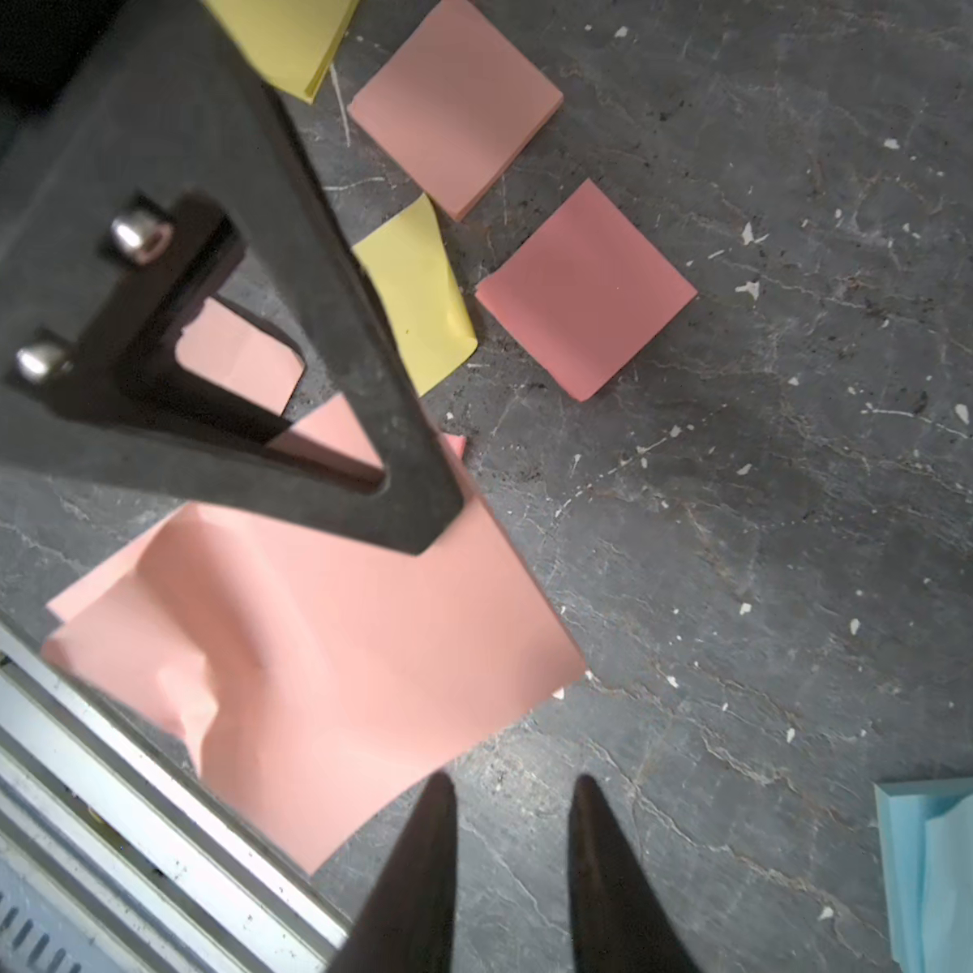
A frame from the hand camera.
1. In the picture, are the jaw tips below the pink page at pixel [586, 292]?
yes
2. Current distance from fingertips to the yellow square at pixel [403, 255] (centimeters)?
24.4
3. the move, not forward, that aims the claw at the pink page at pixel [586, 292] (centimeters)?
right: 3.1, then up: 4.9
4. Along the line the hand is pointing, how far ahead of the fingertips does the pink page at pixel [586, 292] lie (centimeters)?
21.4
